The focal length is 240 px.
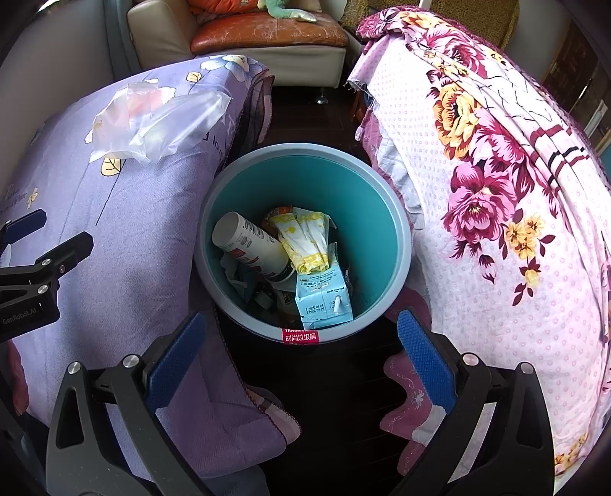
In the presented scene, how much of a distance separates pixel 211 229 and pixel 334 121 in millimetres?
951

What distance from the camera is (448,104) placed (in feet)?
0.804

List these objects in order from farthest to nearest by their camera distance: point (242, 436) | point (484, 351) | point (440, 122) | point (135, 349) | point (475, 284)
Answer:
point (440, 122), point (475, 284), point (484, 351), point (242, 436), point (135, 349)

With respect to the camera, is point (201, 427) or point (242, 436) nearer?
point (201, 427)

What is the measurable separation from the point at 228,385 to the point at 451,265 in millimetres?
305

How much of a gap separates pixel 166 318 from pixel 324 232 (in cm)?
22.8

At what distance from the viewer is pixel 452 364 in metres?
0.061

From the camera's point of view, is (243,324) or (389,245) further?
(389,245)

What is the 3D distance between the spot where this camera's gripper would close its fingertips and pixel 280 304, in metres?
0.206

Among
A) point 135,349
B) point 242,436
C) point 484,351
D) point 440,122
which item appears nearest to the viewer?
point 135,349

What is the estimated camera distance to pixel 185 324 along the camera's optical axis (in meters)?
0.089

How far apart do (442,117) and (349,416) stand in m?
0.636

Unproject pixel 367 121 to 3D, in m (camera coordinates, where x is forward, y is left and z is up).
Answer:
(0.536, -0.170, 0.325)

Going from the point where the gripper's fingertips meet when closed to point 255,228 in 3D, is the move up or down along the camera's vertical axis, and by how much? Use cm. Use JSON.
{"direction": "up", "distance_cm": 5.6}

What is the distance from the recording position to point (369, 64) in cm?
40.0

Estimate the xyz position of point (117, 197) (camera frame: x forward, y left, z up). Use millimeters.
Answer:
(174, 182, 47)

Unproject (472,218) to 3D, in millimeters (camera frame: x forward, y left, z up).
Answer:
(227, -204, 33)

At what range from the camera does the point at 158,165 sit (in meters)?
0.191

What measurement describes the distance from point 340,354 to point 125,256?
49.3 cm

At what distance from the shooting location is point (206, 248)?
226 mm

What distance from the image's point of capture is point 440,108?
0.265 metres

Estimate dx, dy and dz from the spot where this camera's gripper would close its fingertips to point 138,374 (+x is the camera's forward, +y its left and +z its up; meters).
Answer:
(-0.074, 0.056, -0.006)

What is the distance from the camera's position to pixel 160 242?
0.520 ft

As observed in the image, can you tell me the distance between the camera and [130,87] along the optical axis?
0.149 meters

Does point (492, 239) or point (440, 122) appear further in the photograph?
point (440, 122)

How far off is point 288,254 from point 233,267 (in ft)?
0.248

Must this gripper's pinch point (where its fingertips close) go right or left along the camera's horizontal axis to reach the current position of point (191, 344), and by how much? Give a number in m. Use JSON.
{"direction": "left", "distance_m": 0.050}
